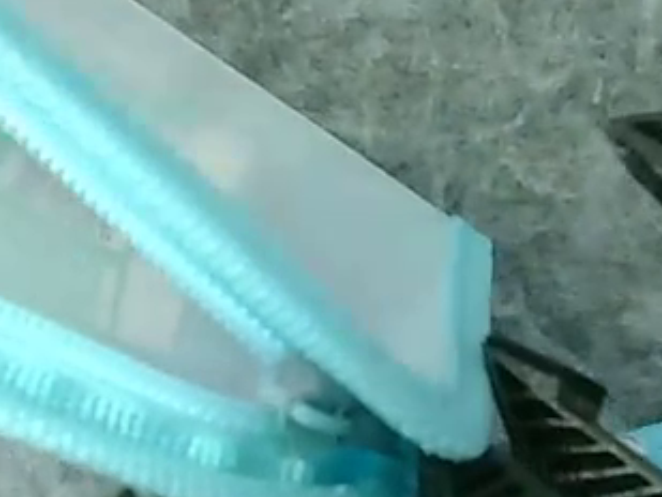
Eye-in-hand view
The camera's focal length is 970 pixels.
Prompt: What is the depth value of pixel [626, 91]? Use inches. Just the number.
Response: 8.1

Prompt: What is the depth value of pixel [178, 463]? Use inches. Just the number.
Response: 4.2

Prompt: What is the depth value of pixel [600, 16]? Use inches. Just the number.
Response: 8.2

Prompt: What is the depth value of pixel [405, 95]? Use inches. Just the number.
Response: 8.1

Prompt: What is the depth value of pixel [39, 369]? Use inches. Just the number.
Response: 4.2

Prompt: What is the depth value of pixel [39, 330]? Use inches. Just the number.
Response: 4.3

